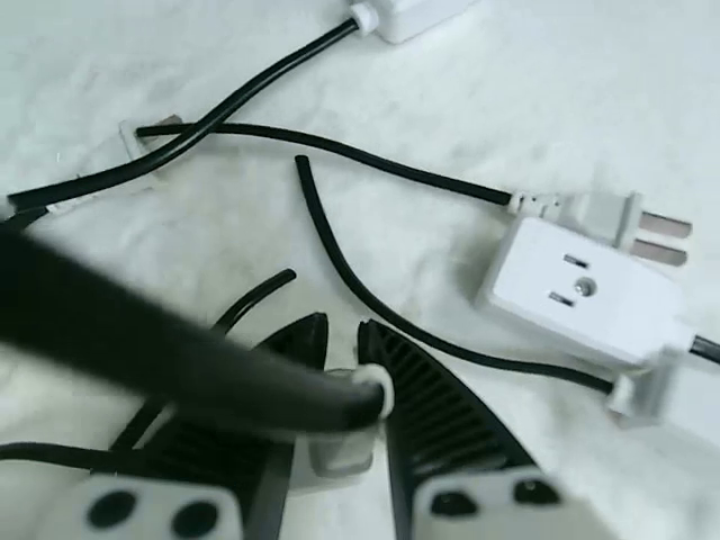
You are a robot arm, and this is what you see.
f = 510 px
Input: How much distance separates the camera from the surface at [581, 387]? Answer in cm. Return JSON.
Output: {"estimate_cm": 16.2}
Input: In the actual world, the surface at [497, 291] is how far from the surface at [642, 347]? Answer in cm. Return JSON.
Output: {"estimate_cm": 4.3}
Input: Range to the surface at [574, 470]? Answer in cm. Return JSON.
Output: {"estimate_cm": 15.6}
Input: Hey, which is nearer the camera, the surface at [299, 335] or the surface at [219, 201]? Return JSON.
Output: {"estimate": "surface at [299, 335]"}
